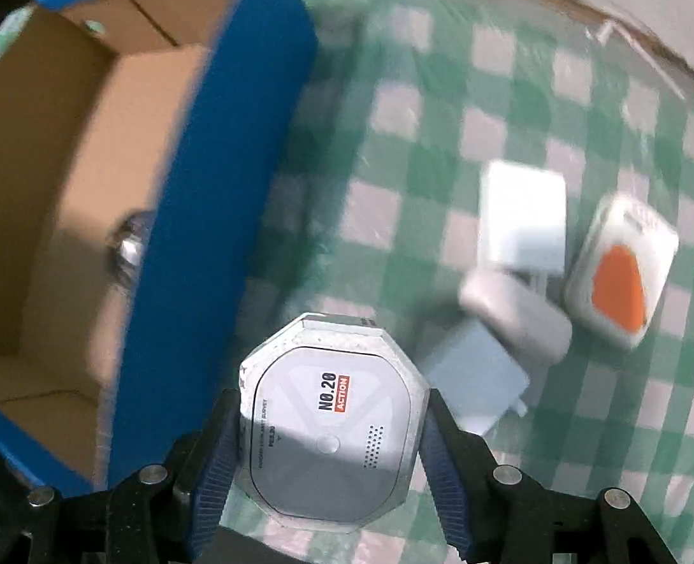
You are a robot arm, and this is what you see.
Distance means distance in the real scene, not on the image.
Input: For the log: distance between the spot at (352, 83) and the spot at (380, 425)? Tell me briefly.
Output: About 224 millimetres apart.
Input: Is the spot at (470, 542) more remote from the camera than the spot at (287, 310)? Write 1 for yes and 0 for no.
Output: 0
Input: Guess how far the spot at (603, 64) is from the lens. Answer in a sentence.
Output: The camera is 217 millimetres from the spot at (603, 64).
Input: Depth to the spot at (352, 83), please. Answer in a sentence.
Output: The depth is 243 millimetres.
Input: What depth would a depth sensor at the camera report for the spot at (380, 425)? Tell me briefly.
Output: Approximately 103 millimetres.
Input: Tell me the distance from the camera to the spot at (638, 230). Tell me briefly.
Output: Maybe 204 millimetres.
